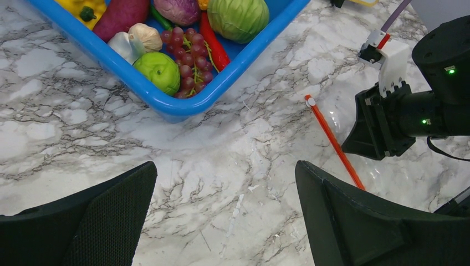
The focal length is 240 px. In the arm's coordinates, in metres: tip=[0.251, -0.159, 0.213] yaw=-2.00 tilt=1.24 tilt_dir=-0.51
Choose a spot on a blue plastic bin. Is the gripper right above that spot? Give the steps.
Blue plastic bin: pixel (175, 109)
Spot straight below the gripper: (193, 198)
Offset right in the picture ≈ -0.034 m
Offset up in the picture ≈ 0.071 m
Picture right, in the arm's axes = (cos(yaw), sin(yaw)) = (cos(-2.00), sin(-2.00)) = (-0.416, -0.909)
Picture up, in the arm's axes = (-sin(yaw), cos(yaw)) = (0.909, -0.416)
Move = offset right × picture right + offset up × picture up = -0.034 × (-0.416, -0.909) + 0.071 × (0.909, -0.416) = (0.079, 0.001) m
Goal = tip + move = (0.251, -0.159) + (0.079, 0.001) = (0.330, -0.158) m
Length of the move = √(0.079² + 0.001²) = 0.079 m
Lined up (within 0.02 m)? 0.079 ≥ 0.02, so no
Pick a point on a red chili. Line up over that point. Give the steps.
Red chili: pixel (220, 58)
Spot straight below the gripper: (193, 198)
Offset right in the picture ≈ 0.027 m
Offset up in the picture ≈ 0.211 m
Picture right, in the arm's axes = (cos(yaw), sin(yaw)) = (cos(-2.00), sin(-2.00)) = (-0.416, -0.909)
Picture up, in the arm's axes = (-sin(yaw), cos(yaw)) = (0.909, -0.416)
Move = offset right × picture right + offset up × picture up = 0.027 × (-0.416, -0.909) + 0.211 × (0.909, -0.416) = (0.181, -0.112) m
Goal = tip + move = (0.251, -0.159) + (0.181, -0.112) = (0.432, -0.271) m
Length of the move = √(0.181² + (-0.112)²) = 0.213 m
Lined up to begin with (within 0.02 m)? 0.213 ≥ 0.02, so no
